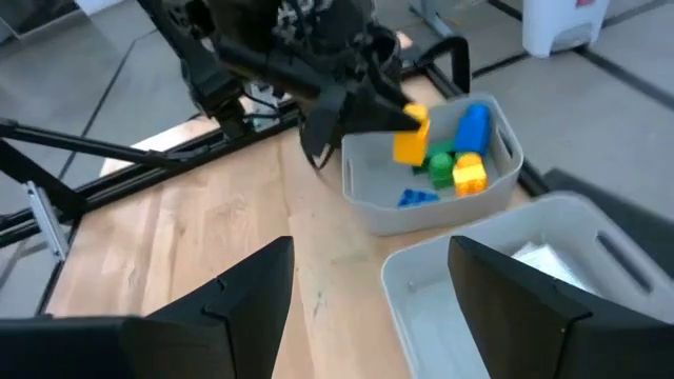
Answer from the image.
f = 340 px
### Identify which of the blue block at column 474, row 132 and the yellow block at column 411, row 141 is closer to the gripper's fingertips.
the yellow block

### Given the location of the green block at column 440, row 164, what camera-frame translation (left/right, up/down, forward/back) would bring the blue block at column 474, row 132 to it? (Unit: cm)
3.7 centimetres to the left, 3.9 centimetres down and 1.4 centimetres forward

